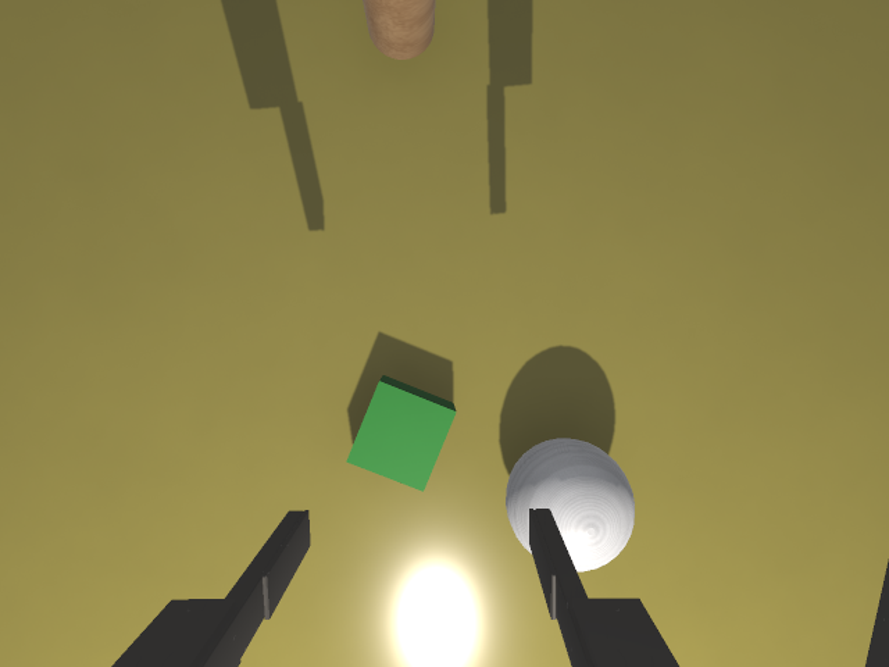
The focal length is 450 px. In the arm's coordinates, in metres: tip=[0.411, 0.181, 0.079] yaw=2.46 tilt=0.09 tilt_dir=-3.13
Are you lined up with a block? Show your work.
Block: at (402, 432)
Spot straight below the gripper: (420, 448)
Gap right in the picture ≈ -0.009 m
Gap up in the picture ≈ 0.009 m
Picture right, in the arm's axes = (cos(yaw), sin(yaw)) = (cos(2.46), sin(2.46)) = (-0.777, 0.630)
Picture up, in the arm's axes = (-sin(yaw), cos(yaw)) = (-0.630, -0.777)
Move = gap right × picture right + gap up × picture up = -0.009 × (-0.777, 0.630) + 0.009 × (-0.630, -0.777) = (0.001, -0.013) m
New position = tip + move = (0.411, 0.181) + (0.001, -0.013) = (0.412, 0.168) m
Length of the move = √(0.001² + (-0.013)²) = 0.013 m
Lined up (within 0.02 m)? 0.013 < 0.02, so yes
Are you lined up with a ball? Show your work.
Ball: at (574, 499)
Spot straight below the gripper: (420, 448)
Gap right in the picture ≈ 0.073 m
Gap up in the picture ≈ -0.015 m
Picture right, in the arm's axes = (cos(yaw), sin(yaw)) = (cos(2.46), sin(2.46)) = (-0.777, 0.630)
Picture up, in the arm's axes = (-sin(yaw), cos(yaw)) = (-0.630, -0.777)
Move = gap right × picture right + gap up × picture up = 0.073 × (-0.777, 0.630) + (-0.015) × (-0.630, -0.777) = (-0.047, 0.058) m
New position = tip + move = (0.411, 0.181) + (-0.047, 0.058) = (0.364, 0.239) m
Length of the move = √((-0.047)² + 0.058²) = 0.075 m
Lined up (within 0.02 m)? 0.075 ≥ 0.02, so no
